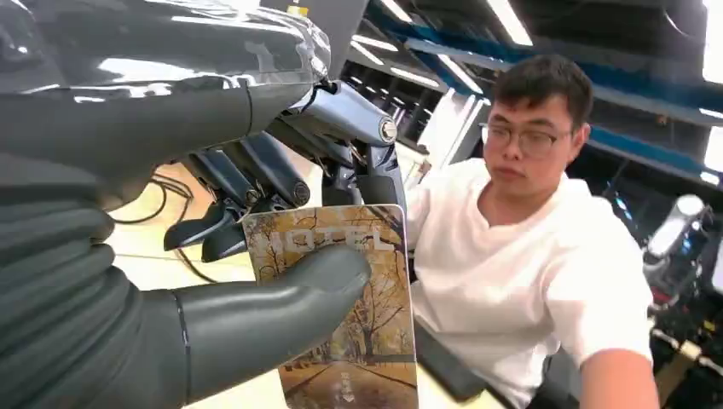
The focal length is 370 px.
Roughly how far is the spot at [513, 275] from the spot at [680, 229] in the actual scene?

137.3 cm or so.

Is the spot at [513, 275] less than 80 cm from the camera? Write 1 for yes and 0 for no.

1

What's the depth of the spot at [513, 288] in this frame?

The camera is 57.5 cm from the spot at [513, 288].

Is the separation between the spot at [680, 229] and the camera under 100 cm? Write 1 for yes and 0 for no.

0

